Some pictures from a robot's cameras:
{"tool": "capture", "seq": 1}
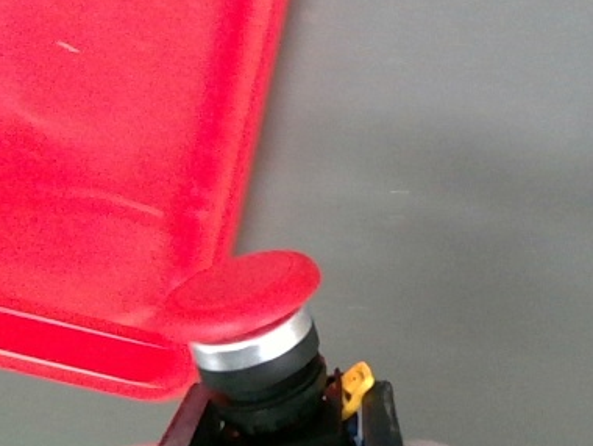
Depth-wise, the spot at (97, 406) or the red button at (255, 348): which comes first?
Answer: The red button at (255, 348).
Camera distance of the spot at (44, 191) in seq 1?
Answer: Approx. 38.3 centimetres.
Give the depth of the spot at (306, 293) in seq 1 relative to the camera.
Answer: Approx. 13.8 centimetres.
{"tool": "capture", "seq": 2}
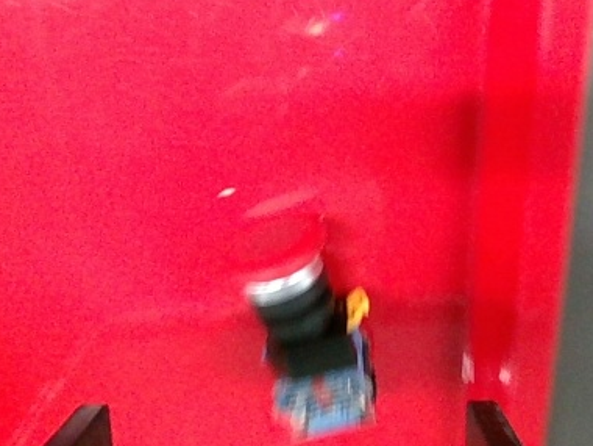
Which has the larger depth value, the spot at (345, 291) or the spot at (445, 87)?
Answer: The spot at (345, 291).
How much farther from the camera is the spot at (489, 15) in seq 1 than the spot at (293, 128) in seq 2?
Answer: 11.0 centimetres.
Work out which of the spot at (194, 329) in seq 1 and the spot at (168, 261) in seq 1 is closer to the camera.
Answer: The spot at (194, 329) in seq 1.
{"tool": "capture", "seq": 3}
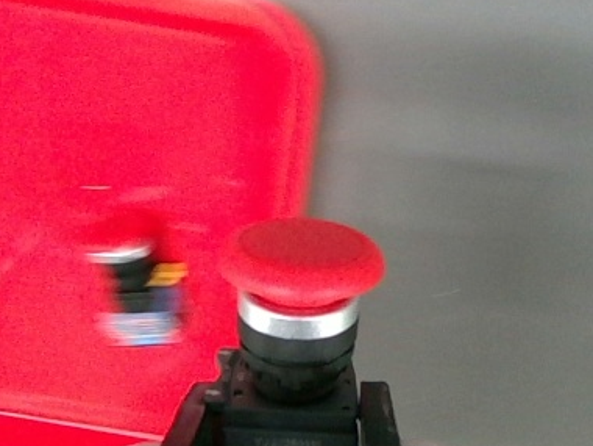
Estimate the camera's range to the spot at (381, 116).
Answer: Approx. 30.6 centimetres.
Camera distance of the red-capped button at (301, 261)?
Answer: Approx. 14.2 centimetres.
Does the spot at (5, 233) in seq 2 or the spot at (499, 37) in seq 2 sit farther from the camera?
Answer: The spot at (5, 233) in seq 2.
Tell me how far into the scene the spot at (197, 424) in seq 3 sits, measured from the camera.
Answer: Approx. 13.9 centimetres.
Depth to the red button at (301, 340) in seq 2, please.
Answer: Approx. 21.1 centimetres.
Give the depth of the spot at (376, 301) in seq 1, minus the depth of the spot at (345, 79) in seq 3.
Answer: 9.7 centimetres.
